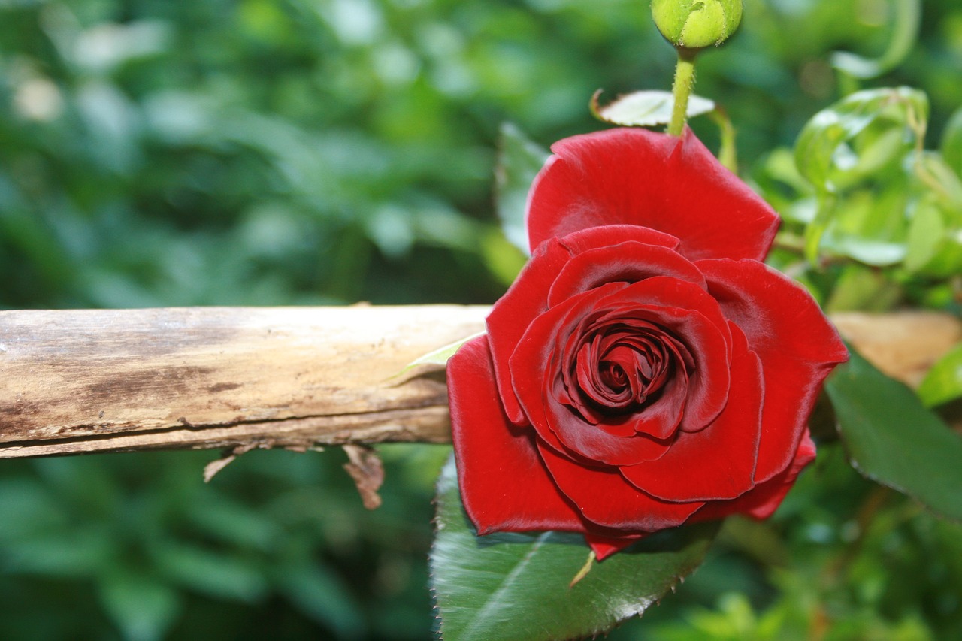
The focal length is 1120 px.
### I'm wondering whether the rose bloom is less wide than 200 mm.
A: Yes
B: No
A: Yes

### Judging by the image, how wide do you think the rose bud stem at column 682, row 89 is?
5 mm

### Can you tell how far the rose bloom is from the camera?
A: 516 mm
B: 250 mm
B: 250 mm

